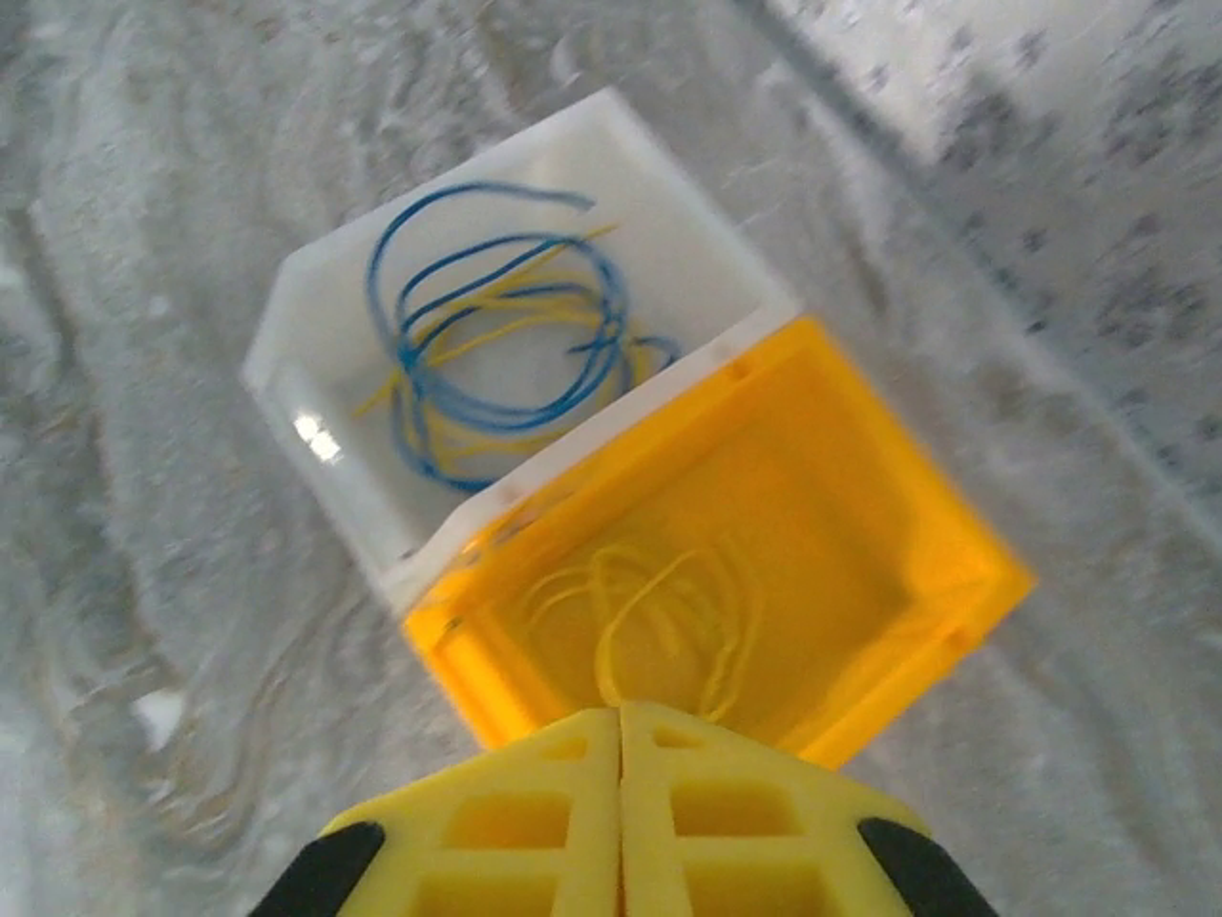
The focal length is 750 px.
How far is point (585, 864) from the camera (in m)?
0.058
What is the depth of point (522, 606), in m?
0.295
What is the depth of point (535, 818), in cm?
7.2
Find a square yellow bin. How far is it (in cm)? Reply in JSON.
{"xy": [760, 564], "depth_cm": 31.2}
